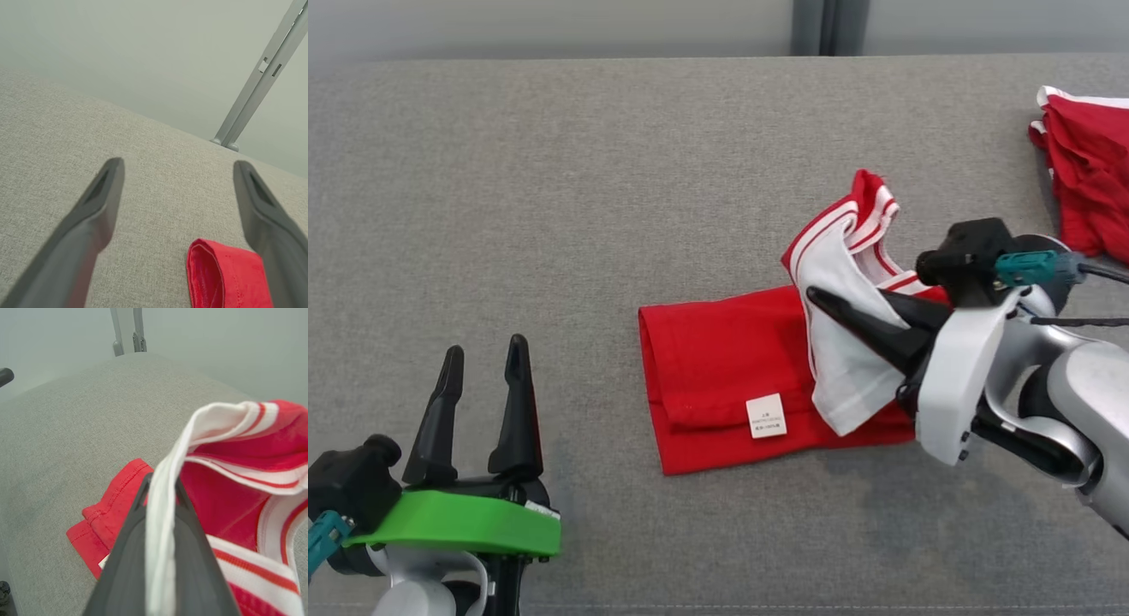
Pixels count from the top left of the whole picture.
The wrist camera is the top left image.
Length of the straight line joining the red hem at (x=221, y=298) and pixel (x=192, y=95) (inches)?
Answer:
22.0 inches
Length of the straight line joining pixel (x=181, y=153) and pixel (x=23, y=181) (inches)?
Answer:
8.3 inches
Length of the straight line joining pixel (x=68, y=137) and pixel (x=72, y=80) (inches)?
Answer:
16.2 inches
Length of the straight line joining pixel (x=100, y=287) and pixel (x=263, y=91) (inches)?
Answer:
24.9 inches
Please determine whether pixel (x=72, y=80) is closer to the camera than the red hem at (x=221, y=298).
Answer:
no
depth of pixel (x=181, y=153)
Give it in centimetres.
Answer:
38.8 centimetres
